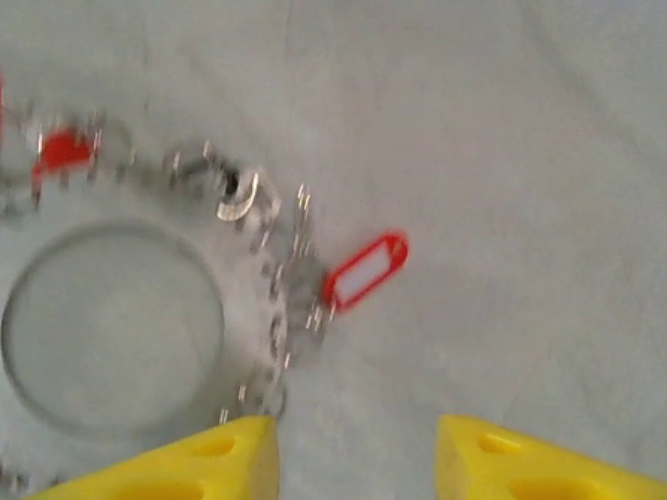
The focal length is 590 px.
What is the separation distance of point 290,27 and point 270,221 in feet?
0.332

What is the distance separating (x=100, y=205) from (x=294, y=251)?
86 millimetres

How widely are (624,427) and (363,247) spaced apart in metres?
0.158

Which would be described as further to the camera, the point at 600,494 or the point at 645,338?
the point at 645,338

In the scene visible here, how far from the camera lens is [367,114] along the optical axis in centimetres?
29.1

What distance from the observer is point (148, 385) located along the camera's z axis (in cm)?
24.5

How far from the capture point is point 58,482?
0.231m

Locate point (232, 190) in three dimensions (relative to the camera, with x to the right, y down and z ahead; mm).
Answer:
(-46, -27, 268)

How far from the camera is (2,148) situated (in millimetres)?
249

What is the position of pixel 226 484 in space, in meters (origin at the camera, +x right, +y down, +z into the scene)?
(-0.013, 0.028, 0.070)

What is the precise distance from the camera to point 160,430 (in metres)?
0.242

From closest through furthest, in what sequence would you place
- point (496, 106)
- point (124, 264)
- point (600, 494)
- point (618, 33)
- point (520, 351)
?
point (600, 494)
point (124, 264)
point (520, 351)
point (496, 106)
point (618, 33)

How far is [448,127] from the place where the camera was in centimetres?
29.9

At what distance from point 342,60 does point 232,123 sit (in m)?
0.066

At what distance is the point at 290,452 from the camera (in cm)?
25.2

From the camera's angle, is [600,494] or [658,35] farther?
[658,35]

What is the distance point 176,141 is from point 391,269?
11.5 centimetres

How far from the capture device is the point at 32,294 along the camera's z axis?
9.50 inches

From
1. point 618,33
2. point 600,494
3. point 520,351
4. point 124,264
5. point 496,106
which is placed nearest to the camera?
point 600,494

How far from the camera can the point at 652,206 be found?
0.318 metres

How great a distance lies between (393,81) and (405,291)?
108mm

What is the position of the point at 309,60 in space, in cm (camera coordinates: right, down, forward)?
(-1.2, -9.5, 28.9)

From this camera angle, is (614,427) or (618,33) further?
(618,33)
